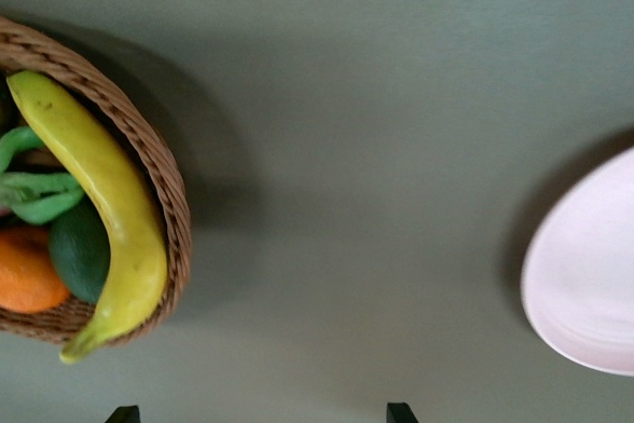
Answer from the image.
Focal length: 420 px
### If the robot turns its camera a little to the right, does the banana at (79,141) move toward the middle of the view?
No

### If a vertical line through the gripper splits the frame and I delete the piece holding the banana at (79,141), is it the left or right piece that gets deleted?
Left

